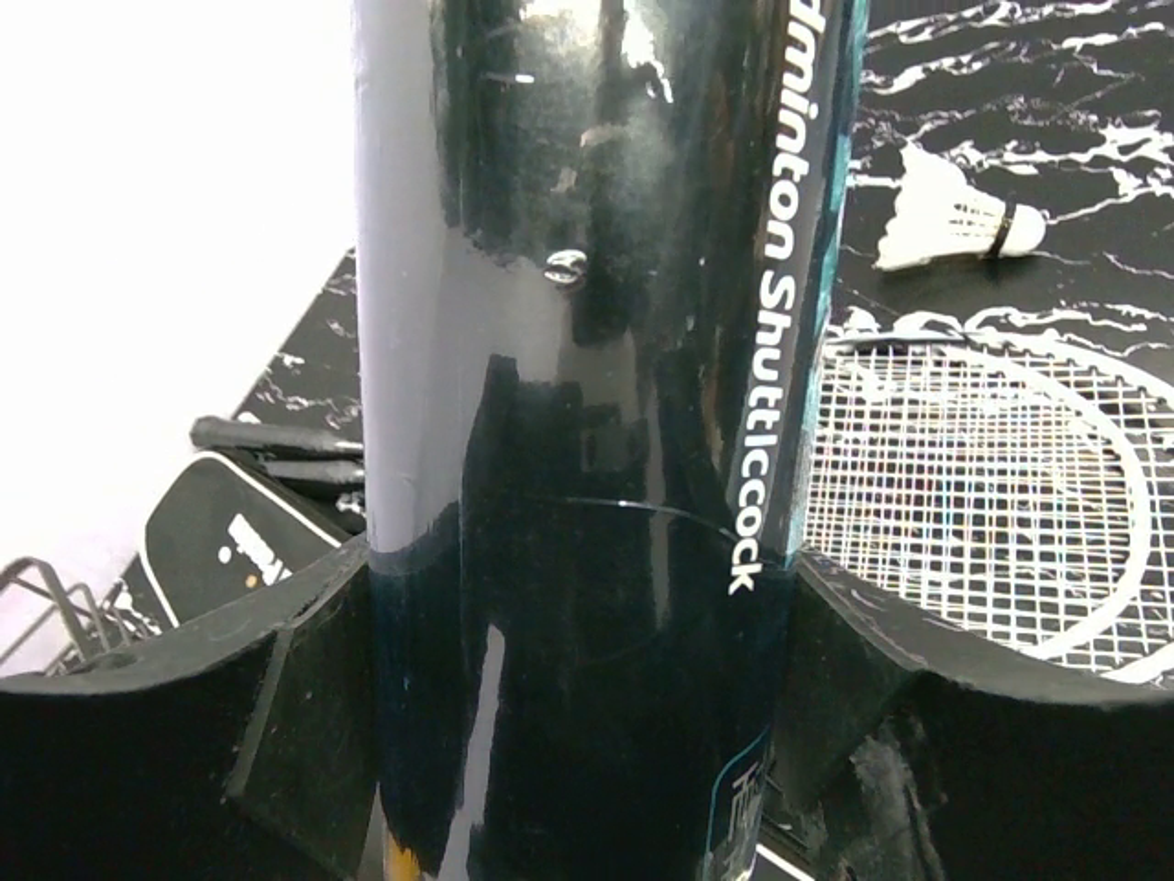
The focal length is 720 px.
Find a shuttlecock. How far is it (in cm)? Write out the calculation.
Position in the image: (943, 219)
Endpoints: (895, 207), (1038, 242)
Apparent size = √((1038 - 895)² + (242 - 207)²) = 147 px
True size ≈ 7.8 cm
Distance from the camera = focal length × true size / apparent size = 720 × 7.8 / 147 = 38.2 cm
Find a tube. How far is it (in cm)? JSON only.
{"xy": [600, 182], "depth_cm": 7.2}
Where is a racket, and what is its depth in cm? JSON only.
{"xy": [984, 487], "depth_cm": 34.8}
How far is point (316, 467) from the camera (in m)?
0.524
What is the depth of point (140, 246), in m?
0.550
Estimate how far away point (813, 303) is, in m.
0.087
